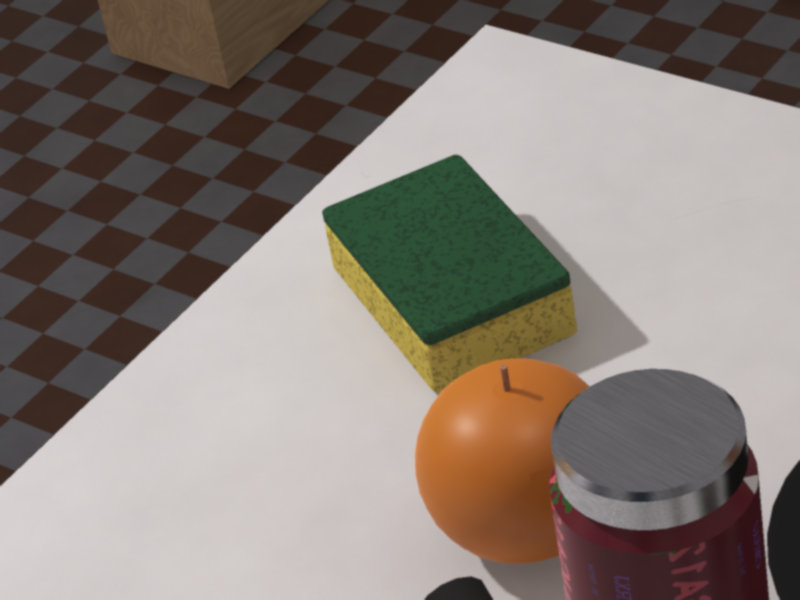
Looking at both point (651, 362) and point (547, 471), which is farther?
point (651, 362)

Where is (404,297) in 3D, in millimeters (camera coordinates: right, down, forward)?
(2, -1, 1002)

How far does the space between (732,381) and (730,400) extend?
212 millimetres

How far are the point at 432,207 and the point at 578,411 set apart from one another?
0.27 m

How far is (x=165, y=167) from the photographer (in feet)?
8.84

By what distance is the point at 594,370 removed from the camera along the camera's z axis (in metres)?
1.00

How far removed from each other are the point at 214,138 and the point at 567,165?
1642mm

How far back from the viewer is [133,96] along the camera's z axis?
2.80 metres

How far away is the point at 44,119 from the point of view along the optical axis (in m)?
2.79

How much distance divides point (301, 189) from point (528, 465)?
1.76 meters

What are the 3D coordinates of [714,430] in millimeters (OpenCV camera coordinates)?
(90, 37, 766)

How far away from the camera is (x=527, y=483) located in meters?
0.89

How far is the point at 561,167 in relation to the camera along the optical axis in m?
1.10

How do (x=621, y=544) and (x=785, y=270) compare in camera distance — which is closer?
(x=621, y=544)

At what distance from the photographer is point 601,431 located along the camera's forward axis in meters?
0.77

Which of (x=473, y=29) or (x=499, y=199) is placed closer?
(x=499, y=199)

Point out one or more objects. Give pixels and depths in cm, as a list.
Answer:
- sponge (449, 271): 101.0 cm

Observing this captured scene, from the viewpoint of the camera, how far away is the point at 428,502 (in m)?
0.91
